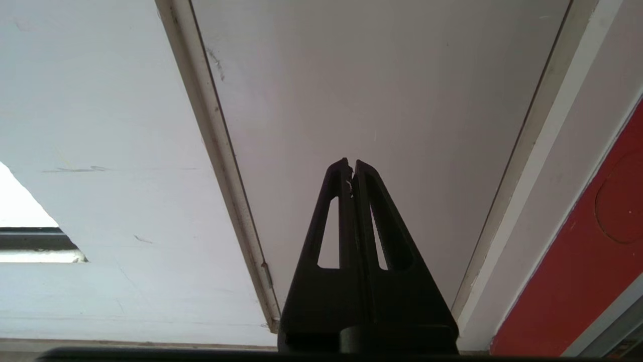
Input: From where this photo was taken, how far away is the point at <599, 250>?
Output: 537mm
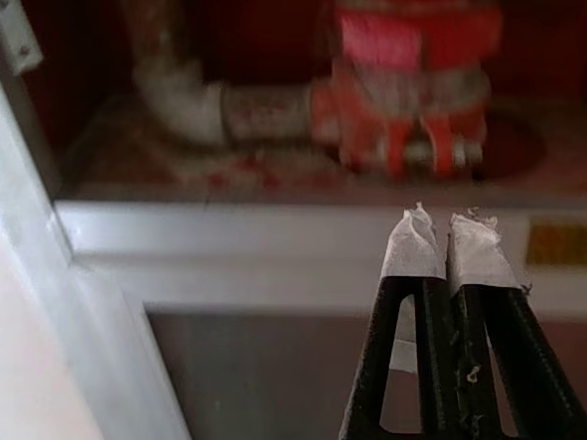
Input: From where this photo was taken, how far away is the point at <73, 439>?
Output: 940mm
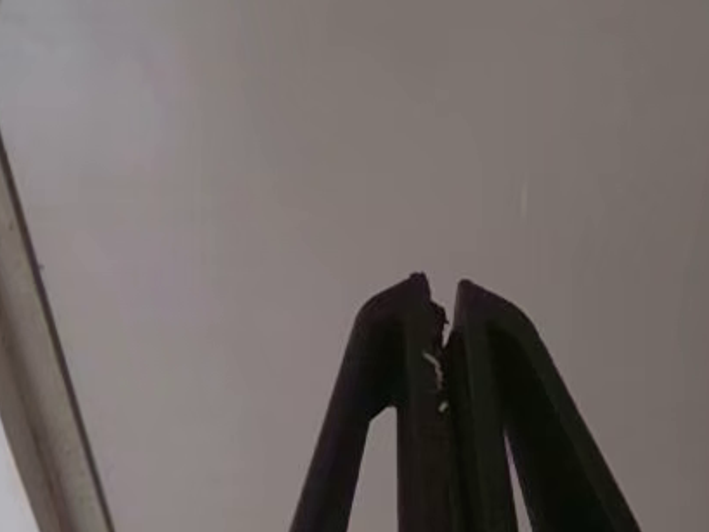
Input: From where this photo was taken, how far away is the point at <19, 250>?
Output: 603mm
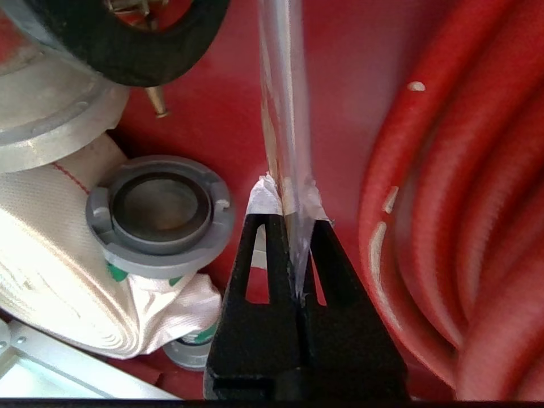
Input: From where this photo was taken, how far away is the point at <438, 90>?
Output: 131mm
